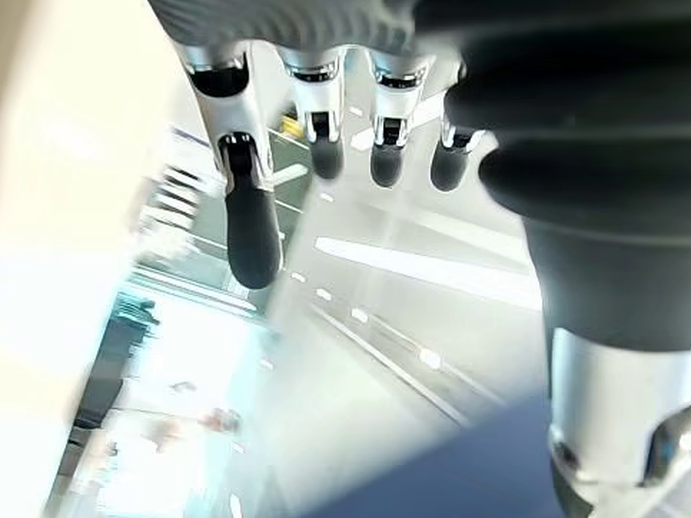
1. Distance to the spot at (35, 242) exceeds distance to the spot at (638, 510) by how much?
(a) 16 centimeters
(b) 9 centimeters
(a) 16 centimeters
2. Work out how far the spot at (459, 116) is from the camera's viewpoint.
(a) 14 centimeters
(b) 28 centimeters
(c) 7 centimeters
(c) 7 centimeters
3. Seen from the camera, which is farther off, the spot at (185, 35) or the spot at (10, 292)?
(a) the spot at (10, 292)
(b) the spot at (185, 35)
(a) the spot at (10, 292)
4. depth of the spot at (628, 494)
(a) 16 centimeters
(b) 72 centimeters
(c) 8 centimeters
(d) 34 centimeters
(c) 8 centimeters
5. How far does the camera sit from the spot at (2, 42)?
(a) 12 centimeters
(b) 19 centimeters
(b) 19 centimeters
